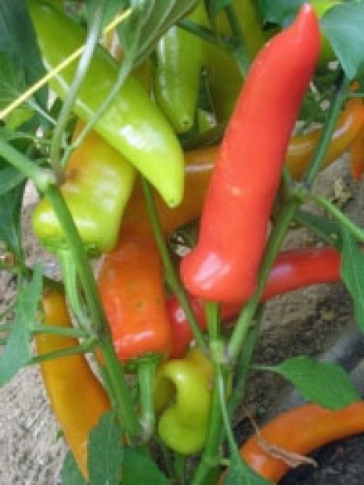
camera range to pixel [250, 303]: 28.0 inches.
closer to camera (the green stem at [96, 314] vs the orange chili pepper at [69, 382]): The green stem.
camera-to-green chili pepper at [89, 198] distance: 26.9 inches.
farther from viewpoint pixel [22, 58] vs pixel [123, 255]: Pixel [123, 255].
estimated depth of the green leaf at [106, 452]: 28.4 inches.
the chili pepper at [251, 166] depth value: 26.0 inches.
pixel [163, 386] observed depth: 30.8 inches.
